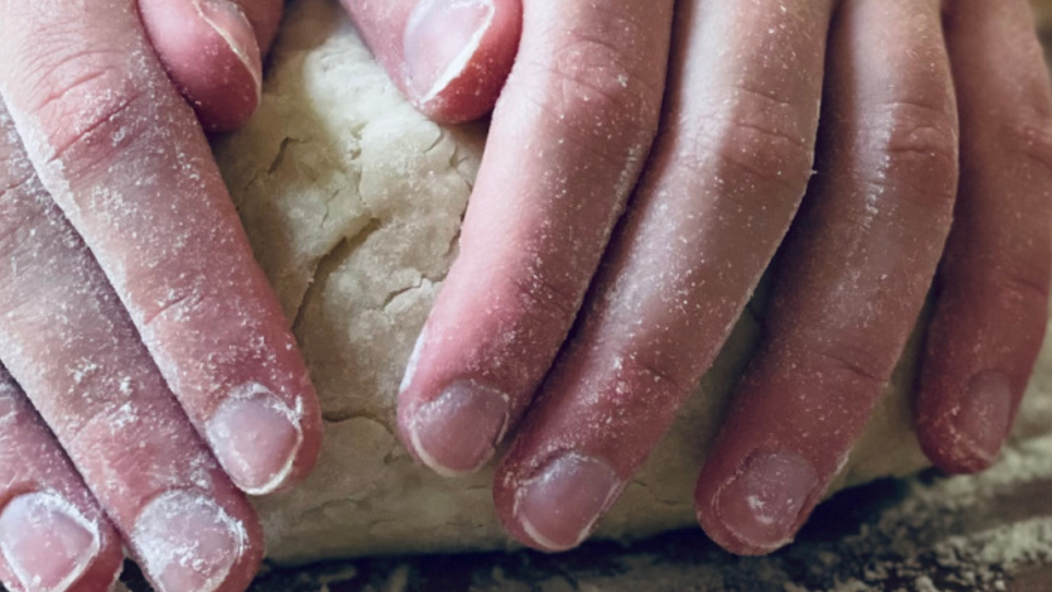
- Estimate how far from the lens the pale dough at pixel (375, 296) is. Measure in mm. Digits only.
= 400
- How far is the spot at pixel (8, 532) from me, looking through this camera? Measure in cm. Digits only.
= 37.9
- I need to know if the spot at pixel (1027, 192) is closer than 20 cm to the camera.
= Nope.
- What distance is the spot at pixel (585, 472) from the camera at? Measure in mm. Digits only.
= 375
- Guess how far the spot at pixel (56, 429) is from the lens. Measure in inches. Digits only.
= 14.9
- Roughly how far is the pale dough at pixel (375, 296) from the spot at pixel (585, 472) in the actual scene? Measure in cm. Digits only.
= 4.1
